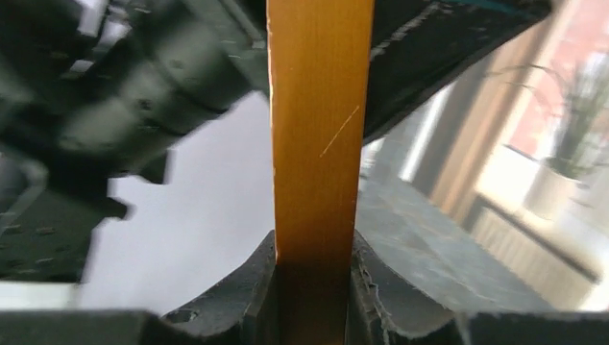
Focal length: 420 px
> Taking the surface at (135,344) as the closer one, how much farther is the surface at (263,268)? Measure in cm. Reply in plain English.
Something like 6.6 cm.
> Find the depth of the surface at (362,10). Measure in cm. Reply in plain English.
I'd estimate 7.8 cm.
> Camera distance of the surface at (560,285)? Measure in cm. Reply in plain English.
It's roughly 36.5 cm from the lens.
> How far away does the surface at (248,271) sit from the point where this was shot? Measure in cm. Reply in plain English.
Approximately 10.0 cm.
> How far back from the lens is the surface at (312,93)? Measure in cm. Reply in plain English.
8.6 cm or so.
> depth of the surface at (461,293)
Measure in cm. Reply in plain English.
I'd say 46.7 cm.
